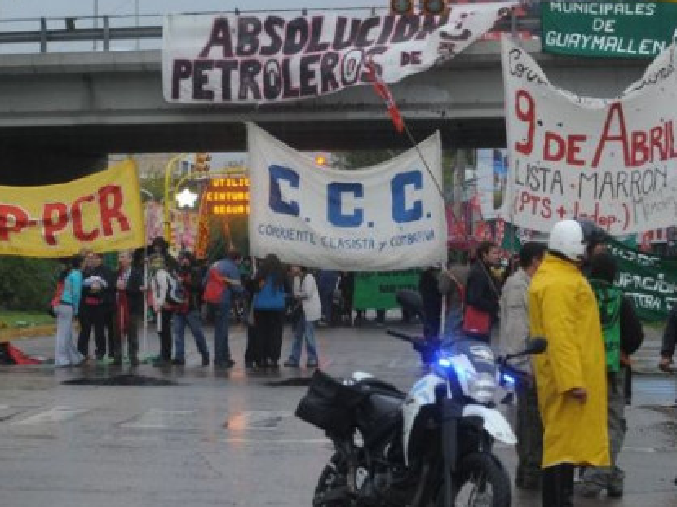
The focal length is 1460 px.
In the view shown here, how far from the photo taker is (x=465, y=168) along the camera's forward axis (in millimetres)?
79812

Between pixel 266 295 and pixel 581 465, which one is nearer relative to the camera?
pixel 581 465

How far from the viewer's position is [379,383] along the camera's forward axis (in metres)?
7.54

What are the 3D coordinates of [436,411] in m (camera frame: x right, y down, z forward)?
(0.47, 0.76, 7.03)

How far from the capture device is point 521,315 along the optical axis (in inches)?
399

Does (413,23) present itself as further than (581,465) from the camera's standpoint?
Yes

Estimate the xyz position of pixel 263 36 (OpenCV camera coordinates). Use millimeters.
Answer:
(-1715, -4960, 33255)

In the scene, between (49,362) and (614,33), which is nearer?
(49,362)

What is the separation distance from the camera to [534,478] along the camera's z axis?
9.62 m

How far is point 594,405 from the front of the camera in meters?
7.87

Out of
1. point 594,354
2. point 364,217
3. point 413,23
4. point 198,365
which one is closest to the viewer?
point 594,354

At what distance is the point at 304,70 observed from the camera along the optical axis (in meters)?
33.6

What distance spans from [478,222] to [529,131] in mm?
41315

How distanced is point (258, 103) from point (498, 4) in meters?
5.99

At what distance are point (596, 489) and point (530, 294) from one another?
82.7 inches

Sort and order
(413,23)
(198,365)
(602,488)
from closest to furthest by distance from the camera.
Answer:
(602,488) < (198,365) < (413,23)

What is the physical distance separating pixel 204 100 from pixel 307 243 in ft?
58.4

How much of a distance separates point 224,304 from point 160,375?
5.30ft

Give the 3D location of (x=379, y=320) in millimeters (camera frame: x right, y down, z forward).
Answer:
(1025, 1684, 36760)

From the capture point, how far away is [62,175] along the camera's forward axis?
4678cm

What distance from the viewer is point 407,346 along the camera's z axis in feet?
86.5

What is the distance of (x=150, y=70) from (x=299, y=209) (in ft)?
64.5

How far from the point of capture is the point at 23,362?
21094mm
